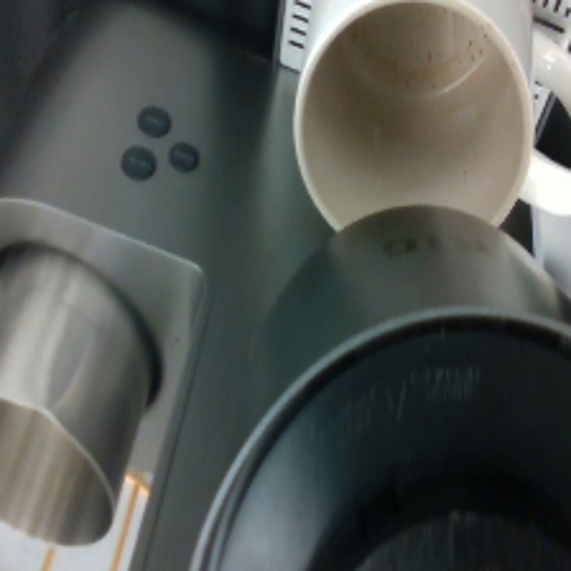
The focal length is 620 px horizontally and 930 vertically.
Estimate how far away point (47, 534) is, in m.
0.317
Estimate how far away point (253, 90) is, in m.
0.347
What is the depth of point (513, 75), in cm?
23.2
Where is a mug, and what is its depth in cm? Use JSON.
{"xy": [398, 103], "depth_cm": 33.2}
